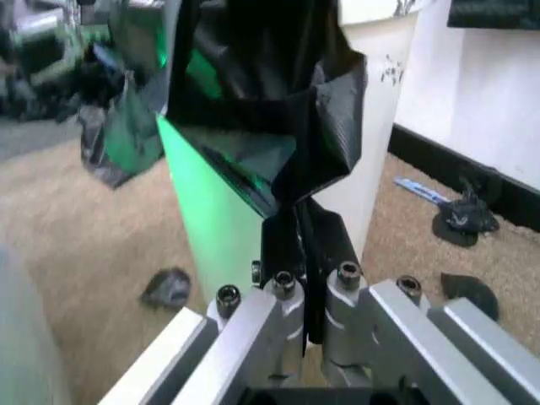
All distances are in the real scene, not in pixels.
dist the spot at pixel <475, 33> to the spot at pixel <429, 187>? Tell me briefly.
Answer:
I'd say 19.7 cm.
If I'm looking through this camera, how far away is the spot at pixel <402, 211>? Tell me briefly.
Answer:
Depth: 47.6 cm.
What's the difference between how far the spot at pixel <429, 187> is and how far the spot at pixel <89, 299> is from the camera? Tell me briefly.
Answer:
It's 13.1 cm deeper.
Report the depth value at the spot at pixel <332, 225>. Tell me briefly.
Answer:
The depth is 11.8 cm.
